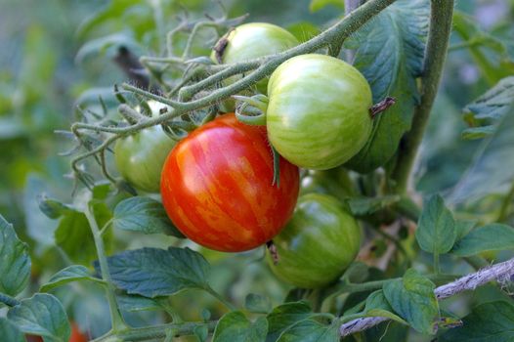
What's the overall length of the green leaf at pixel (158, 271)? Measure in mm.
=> 44 mm
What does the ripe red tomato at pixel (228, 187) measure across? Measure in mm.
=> 50 mm
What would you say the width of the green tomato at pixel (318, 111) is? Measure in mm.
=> 41 mm
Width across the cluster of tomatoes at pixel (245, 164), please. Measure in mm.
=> 89 mm
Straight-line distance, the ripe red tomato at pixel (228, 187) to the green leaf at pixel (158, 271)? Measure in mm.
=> 48 mm
